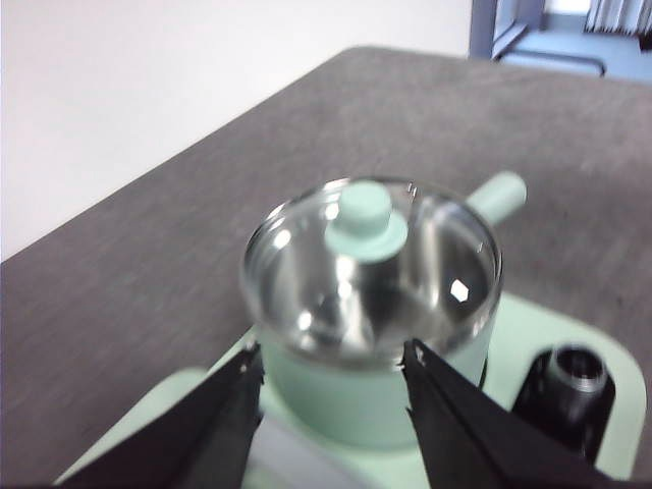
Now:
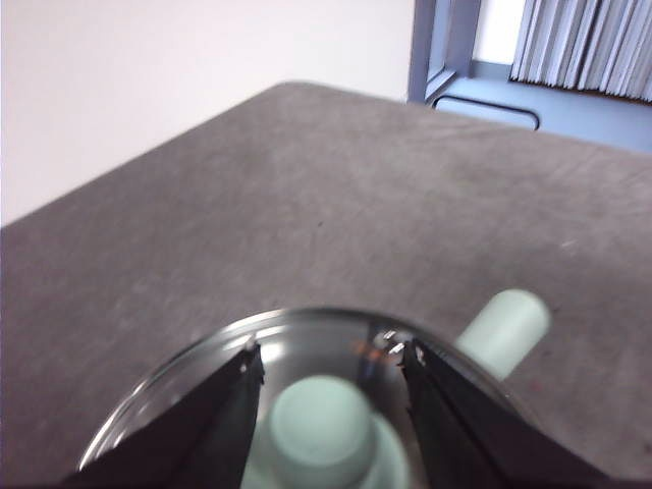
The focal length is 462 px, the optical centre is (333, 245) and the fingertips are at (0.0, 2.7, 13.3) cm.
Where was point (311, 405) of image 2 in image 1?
[361, 195]
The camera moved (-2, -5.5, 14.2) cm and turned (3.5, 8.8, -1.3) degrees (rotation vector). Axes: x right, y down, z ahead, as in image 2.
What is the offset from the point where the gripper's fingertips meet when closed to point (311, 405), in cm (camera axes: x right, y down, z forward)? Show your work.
In image 1: (361, 195)
Lens distortion: small
Corrected for the turn = (361, 195) rotated by (-3.5, -8.8, 1.3) degrees = (291, 223)
Shift in y = 223 − 405 = -182 px
Pixels from centre = 223 − 245 = -22 px
Depth = (focal length × move down − pixels from centre × move ahead) ÷ shift = (462 × (-5.5) − (-22) × 14.2) ÷ (-182) = (-2541 − (-312.4)) ÷ (-182) = -2228.6 ÷ (-182) = 12.2 cm
Right of the camera = (x − centre x) × depth ÷ focal length = (311 − 333) × 12.2 ÷ 462 = -0.6 cm
Down from the camera = (y − centre y) × depth ÷ focal length = (405 − 245) × 12.2 ÷ 462 = 4.2 cm
Offset = (right, down, depth) − fingertips = (-0.6, 4.2, 12.2) − (0.0, 2.7, 13.3) = (-0.6, 1.5, -1.1) cm
Would the fingertips close on that exact spot? maybe
